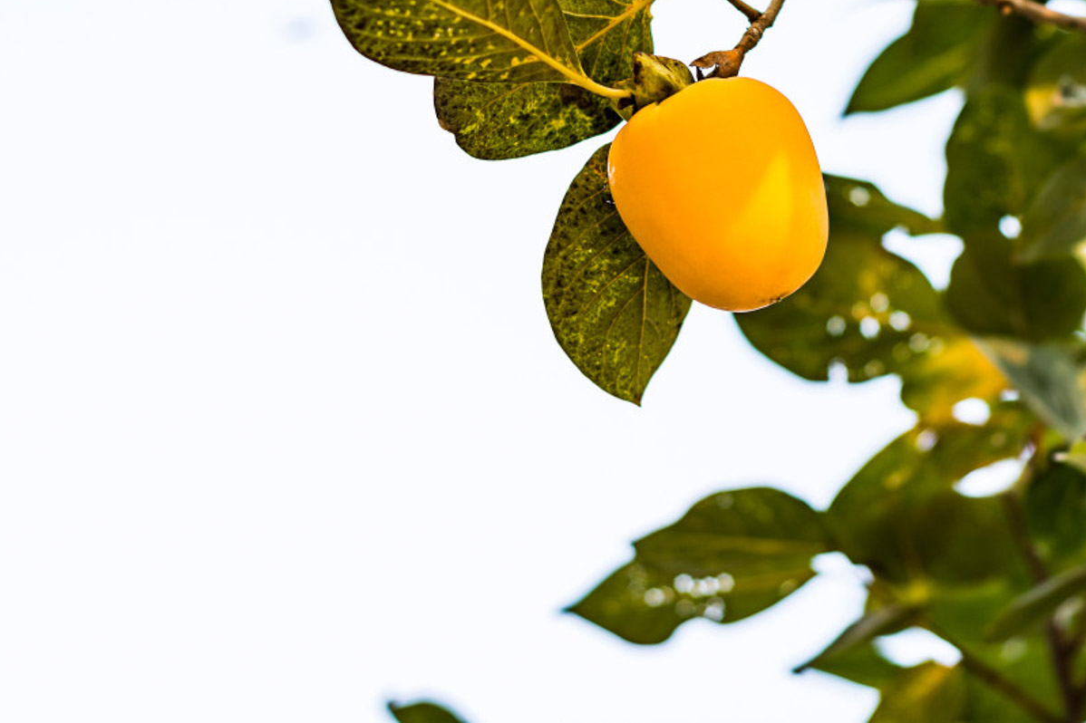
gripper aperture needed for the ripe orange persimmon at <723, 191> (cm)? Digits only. 6.4
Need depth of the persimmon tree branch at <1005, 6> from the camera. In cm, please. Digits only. 60.8
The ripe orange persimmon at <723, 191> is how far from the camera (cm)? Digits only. 51.1
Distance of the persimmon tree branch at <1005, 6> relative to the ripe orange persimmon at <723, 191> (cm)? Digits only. 15.3
